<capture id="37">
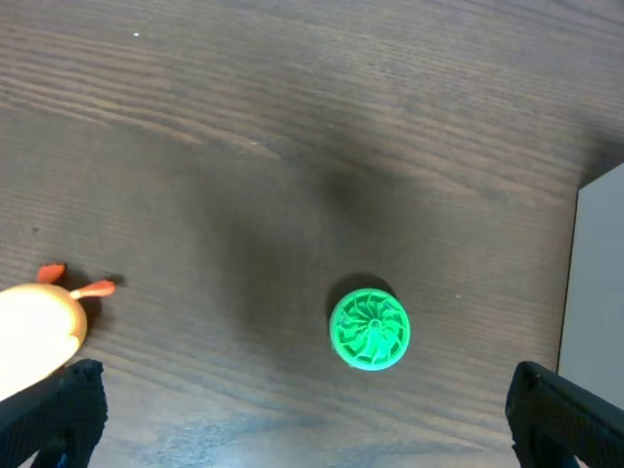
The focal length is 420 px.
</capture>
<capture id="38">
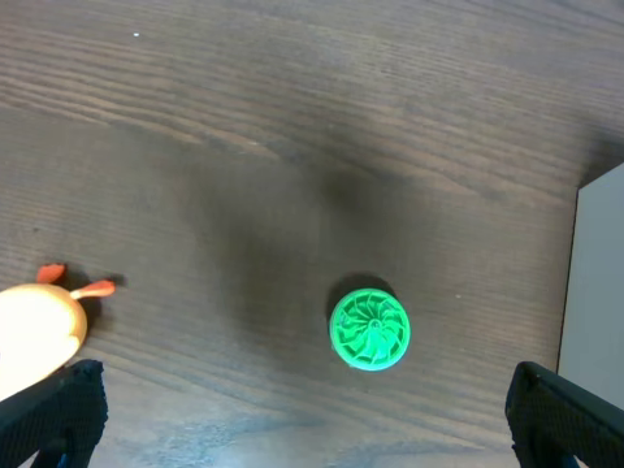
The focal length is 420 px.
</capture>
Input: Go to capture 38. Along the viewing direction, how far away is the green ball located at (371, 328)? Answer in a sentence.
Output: The green ball located at (371, 328) appears at a camera distance of 26.8 centimeters.
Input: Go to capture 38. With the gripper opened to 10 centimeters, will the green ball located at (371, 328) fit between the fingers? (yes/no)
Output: yes
